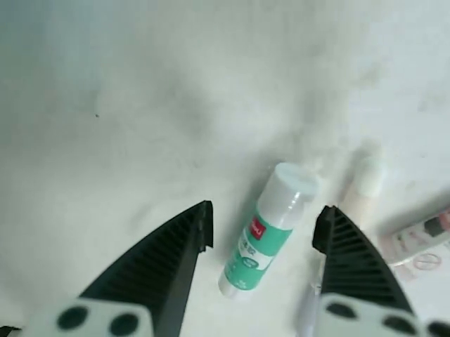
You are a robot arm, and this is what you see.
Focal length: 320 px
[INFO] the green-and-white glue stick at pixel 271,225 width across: 0.8 inches
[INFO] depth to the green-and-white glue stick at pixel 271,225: 5.7 inches
